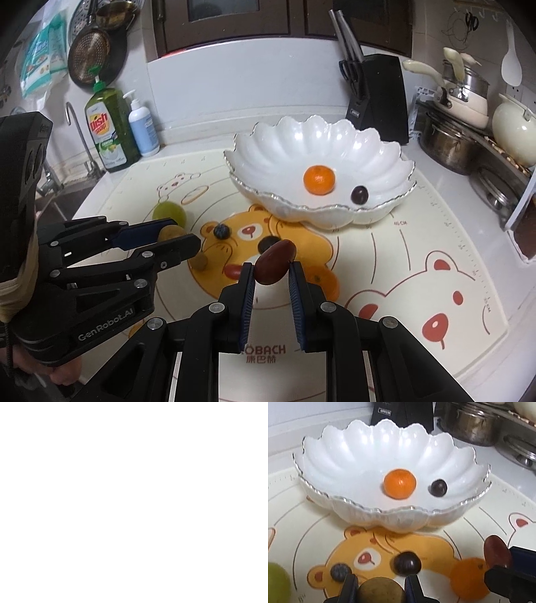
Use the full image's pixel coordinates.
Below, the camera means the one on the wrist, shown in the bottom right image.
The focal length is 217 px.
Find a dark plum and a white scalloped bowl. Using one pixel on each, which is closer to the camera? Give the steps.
Dark plum: at (407, 563), depth ≈ 21.5 cm
White scalloped bowl: at (349, 459), depth ≈ 36.9 cm
Compare the depths: 21.5 < 36.9
Closer: dark plum
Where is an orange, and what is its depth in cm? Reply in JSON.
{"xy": [468, 578], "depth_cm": 19.1}
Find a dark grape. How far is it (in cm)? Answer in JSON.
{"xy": [438, 488], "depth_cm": 31.2}
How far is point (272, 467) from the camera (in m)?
0.372
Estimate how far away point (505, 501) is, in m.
0.354
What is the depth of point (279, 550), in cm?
23.5
